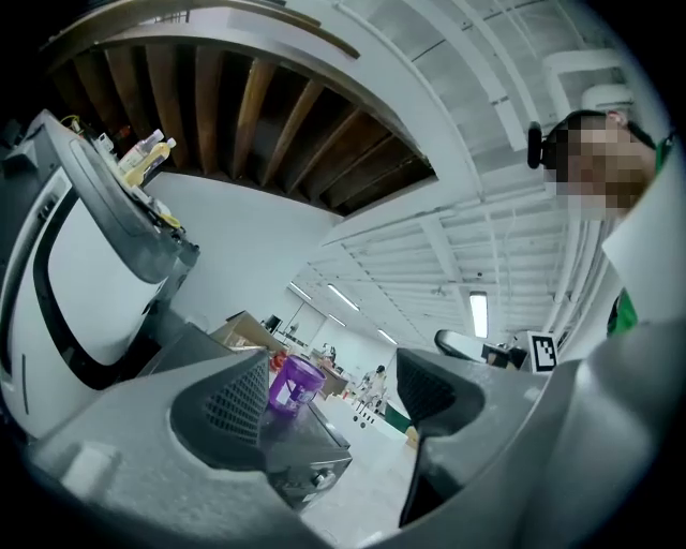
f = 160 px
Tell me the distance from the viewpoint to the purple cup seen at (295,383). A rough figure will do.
About 46 centimetres

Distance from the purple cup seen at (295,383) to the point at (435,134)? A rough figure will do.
About 147 centimetres

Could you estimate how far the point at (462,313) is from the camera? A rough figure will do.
About 212 centimetres

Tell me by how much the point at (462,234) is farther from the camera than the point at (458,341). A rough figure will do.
About 129 centimetres

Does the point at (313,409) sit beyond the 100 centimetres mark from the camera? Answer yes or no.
No

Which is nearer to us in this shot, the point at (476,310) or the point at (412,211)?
The point at (412,211)

